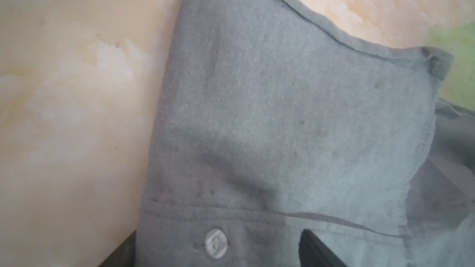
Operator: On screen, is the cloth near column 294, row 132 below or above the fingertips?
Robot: The cloth near column 294, row 132 appears above the fingertips in the image.
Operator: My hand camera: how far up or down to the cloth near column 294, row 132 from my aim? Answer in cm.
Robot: Around 4.0 centimeters up, I think.
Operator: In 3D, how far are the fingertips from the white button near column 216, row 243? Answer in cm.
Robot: 0.9 centimeters from the fingertips.
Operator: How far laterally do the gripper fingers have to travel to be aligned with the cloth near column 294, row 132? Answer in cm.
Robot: 4.3 centimeters right.
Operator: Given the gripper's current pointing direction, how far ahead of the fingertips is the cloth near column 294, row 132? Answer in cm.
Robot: About 3.4 centimeters, forward only.
